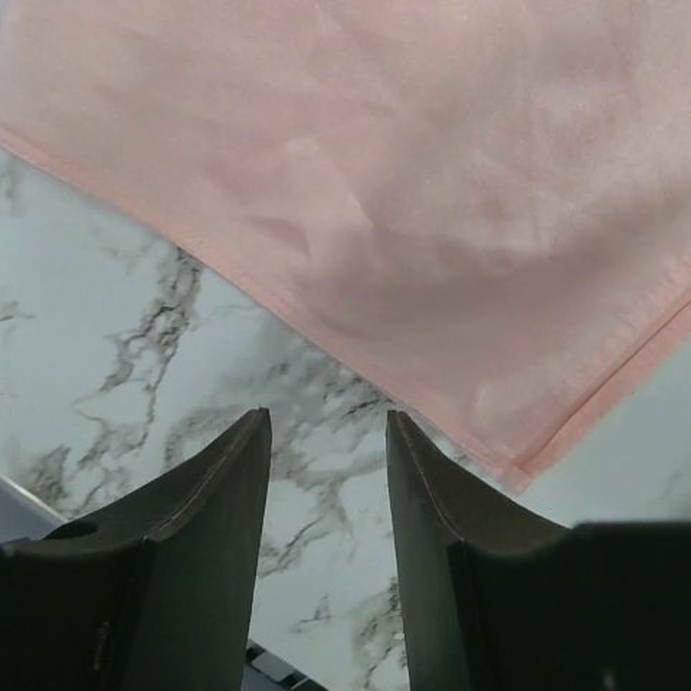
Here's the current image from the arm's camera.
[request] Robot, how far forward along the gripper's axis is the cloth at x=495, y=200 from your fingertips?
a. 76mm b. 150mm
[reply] a
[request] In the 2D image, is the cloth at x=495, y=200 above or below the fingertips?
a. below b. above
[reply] b
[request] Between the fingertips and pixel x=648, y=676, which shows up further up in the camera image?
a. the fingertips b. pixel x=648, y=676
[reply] a
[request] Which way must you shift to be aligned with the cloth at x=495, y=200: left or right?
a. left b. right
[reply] b
